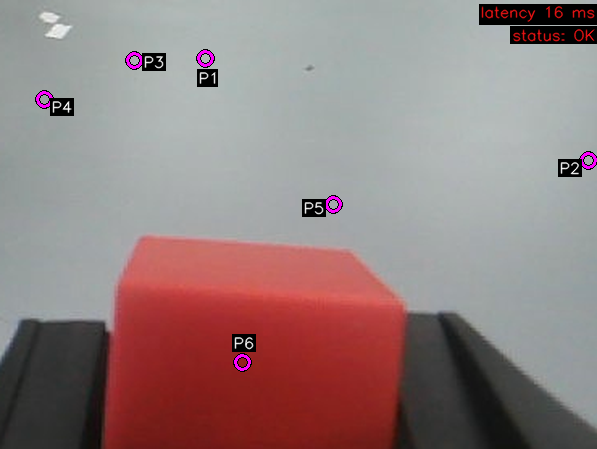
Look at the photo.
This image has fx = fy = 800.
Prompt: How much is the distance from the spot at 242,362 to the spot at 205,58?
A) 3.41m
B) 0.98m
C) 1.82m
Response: C

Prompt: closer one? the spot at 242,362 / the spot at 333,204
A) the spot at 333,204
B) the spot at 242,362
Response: B

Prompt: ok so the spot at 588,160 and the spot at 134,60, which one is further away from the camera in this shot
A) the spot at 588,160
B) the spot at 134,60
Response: B

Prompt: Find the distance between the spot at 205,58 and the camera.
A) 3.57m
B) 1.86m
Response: B

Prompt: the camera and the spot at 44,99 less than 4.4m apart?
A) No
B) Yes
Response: B

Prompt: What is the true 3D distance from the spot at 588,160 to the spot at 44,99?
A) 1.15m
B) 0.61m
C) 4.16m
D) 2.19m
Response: A

